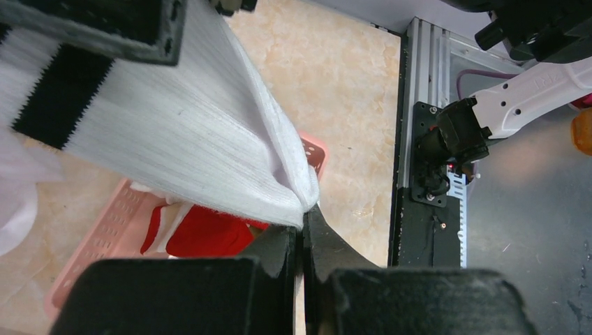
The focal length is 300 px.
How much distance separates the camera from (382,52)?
1.978 feet

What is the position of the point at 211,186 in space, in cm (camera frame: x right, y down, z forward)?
(-2.6, 0.5, 8.7)

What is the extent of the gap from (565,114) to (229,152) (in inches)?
34.66

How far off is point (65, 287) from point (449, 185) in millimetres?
539

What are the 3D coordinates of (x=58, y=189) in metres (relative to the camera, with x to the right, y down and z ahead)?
(-0.311, 0.028, 0.382)

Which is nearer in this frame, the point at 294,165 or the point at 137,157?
the point at 137,157

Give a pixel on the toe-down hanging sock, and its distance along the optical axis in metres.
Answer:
(174, 139), 0.079 metres

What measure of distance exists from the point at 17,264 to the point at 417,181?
56.6 centimetres

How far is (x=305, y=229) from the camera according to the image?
0.104 metres

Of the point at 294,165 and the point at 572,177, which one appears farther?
the point at 572,177

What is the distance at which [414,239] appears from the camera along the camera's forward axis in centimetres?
49.1

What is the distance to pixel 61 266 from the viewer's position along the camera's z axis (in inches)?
14.19

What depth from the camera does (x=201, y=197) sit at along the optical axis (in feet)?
0.282

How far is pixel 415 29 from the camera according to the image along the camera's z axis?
0.646 metres

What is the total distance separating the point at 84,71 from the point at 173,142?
2.4cm

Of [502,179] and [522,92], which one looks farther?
[502,179]

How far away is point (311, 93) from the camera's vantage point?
1.735 feet

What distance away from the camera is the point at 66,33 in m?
0.047
